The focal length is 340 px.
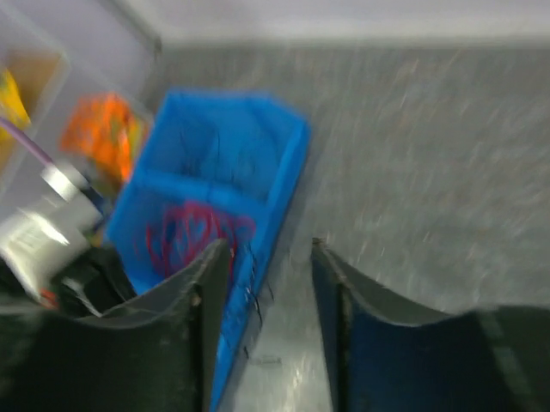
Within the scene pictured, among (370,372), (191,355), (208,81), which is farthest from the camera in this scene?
(208,81)

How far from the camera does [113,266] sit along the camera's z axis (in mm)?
276

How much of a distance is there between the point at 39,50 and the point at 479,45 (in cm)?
62.7

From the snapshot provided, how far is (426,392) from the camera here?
0.05 m

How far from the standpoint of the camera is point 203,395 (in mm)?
100

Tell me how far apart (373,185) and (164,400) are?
42.8cm

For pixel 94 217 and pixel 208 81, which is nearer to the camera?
pixel 94 217

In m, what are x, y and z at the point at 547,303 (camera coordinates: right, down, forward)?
(0.280, 0.099, 0.339)

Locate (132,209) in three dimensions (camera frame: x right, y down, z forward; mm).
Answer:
(-223, 4, 531)

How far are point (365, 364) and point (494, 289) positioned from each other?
1.222 ft

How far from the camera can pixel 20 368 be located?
34mm

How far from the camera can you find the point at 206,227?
22.07 inches

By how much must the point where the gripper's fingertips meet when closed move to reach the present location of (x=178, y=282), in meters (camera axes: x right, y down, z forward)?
(-0.025, 0.004, -0.053)

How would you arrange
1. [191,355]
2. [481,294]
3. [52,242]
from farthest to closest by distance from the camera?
[481,294] > [52,242] > [191,355]

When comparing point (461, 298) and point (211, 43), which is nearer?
point (461, 298)

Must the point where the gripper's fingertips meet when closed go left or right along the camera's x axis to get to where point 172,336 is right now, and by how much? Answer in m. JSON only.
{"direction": "left", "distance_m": 0.020}

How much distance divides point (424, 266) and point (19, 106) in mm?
541

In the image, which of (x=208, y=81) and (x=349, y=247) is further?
(x=208, y=81)

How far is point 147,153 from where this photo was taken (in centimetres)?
53.5

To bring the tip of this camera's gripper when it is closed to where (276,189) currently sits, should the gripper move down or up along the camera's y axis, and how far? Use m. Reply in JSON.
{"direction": "up", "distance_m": 0.042}

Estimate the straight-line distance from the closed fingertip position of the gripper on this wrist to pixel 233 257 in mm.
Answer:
380

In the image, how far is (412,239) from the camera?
418 millimetres

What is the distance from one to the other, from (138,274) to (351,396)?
51.7 centimetres

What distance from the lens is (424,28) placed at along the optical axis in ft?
1.67

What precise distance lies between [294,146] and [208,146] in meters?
0.21

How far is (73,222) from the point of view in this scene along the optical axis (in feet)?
0.78

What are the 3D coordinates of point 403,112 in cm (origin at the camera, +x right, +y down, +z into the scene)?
(18.6, -13.4, 47.9)
